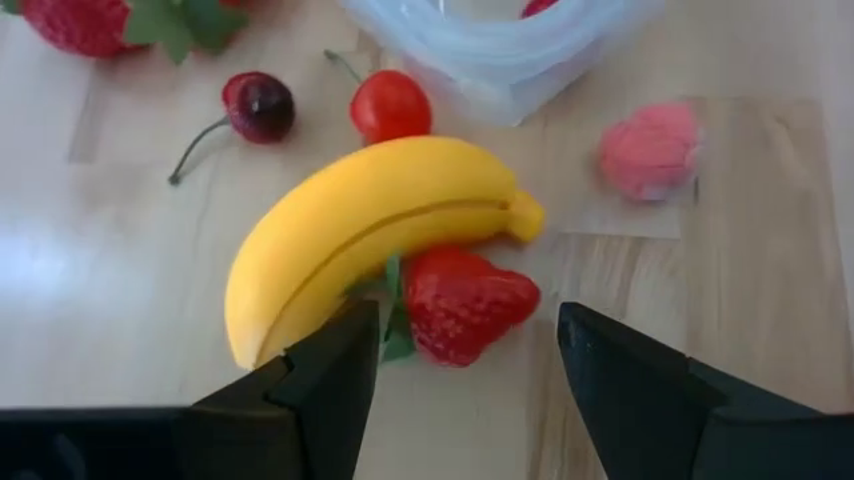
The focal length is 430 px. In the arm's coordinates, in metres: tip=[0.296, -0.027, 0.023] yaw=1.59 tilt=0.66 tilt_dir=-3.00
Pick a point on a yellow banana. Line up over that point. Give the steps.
Yellow banana: pixel (368, 234)
Where the gripper would land: (470, 318)
Offset right in the image ~ -0.026 m
Offset up in the image ~ 0.020 m
Image right, in the arm's axes = (cos(yaw), sin(yaw)) = (cos(1.59), sin(1.59)) = (-0.019, 1.000)
Image up, in the arm's axes = (-sin(yaw), cos(yaw)) = (-1.000, -0.019)
Move = offset right * image right + offset up * image up = -0.026 * (-0.019, 1.000) + 0.020 * (-1.000, -0.019) = (-0.020, -0.026) m
Goal = tip + move = (0.296, -0.027) + (-0.020, -0.026) = (0.276, -0.053) m
Distance to move = sqrt((-0.020)**2 + (-0.026)**2) = 0.033 m
Lined up to begin with (within 0.02 m)? 0.033 >= 0.02, so no
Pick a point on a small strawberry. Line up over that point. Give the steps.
Small strawberry: pixel (465, 300)
Where the gripper would land: (470, 318)
Offset right in the image ~ -0.002 m
Offset up in the image ~ 0.004 m
Image right, in the arm's axes = (cos(yaw), sin(yaw)) = (cos(1.59), sin(1.59)) = (-0.019, 1.000)
Image up, in the arm's axes = (-sin(yaw), cos(yaw)) = (-1.000, -0.019)
Move = offset right * image right + offset up * image up = -0.002 * (-0.019, 1.000) + 0.004 * (-1.000, -0.019) = (-0.004, -0.002) m
Goal = tip + move = (0.296, -0.027) + (-0.004, -0.002) = (0.292, -0.029) m
Distance to move = sqrt((-0.004)**2 + (-0.002)**2) = 0.004 m
Lined up to begin with (within 0.02 m)? 0.004 < 0.02, so yes
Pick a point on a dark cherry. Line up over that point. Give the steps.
Dark cherry: pixel (259, 106)
Where the gripper would land: (470, 318)
Offset right in the image ~ -0.066 m
Offset up in the image ~ 0.069 m
Image right, in the arm's axes = (cos(yaw), sin(yaw)) = (cos(1.59), sin(1.59)) = (-0.019, 1.000)
Image up, in the arm's axes = (-sin(yaw), cos(yaw)) = (-1.000, -0.019)
Move = offset right * image right + offset up * image up = -0.066 * (-0.019, 1.000) + 0.069 * (-1.000, -0.019) = (-0.068, -0.067) m
Goal = tip + move = (0.296, -0.027) + (-0.068, -0.067) = (0.228, -0.094) m
Distance to move = sqrt((-0.068)**2 + (-0.067)**2) = 0.095 m
Lined up to begin with (within 0.02 m)? 0.095 >= 0.02, so no
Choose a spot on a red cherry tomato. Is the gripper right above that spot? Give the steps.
Red cherry tomato: pixel (391, 103)
Where the gripper would land: (470, 318)
Offset right in the image ~ -0.023 m
Offset up in the image ~ 0.065 m
Image right, in the arm's axes = (cos(yaw), sin(yaw)) = (cos(1.59), sin(1.59)) = (-0.019, 1.000)
Image up, in the arm's axes = (-sin(yaw), cos(yaw)) = (-1.000, -0.019)
Move = offset right * image right + offset up * image up = -0.023 * (-0.019, 1.000) + 0.065 * (-1.000, -0.019) = (-0.065, -0.024) m
Goal = tip + move = (0.296, -0.027) + (-0.065, -0.024) = (0.231, -0.051) m
Distance to move = sqrt((-0.065)**2 + (-0.024)**2) = 0.069 m
Lined up (within 0.02 m)? 0.069 >= 0.02, so no
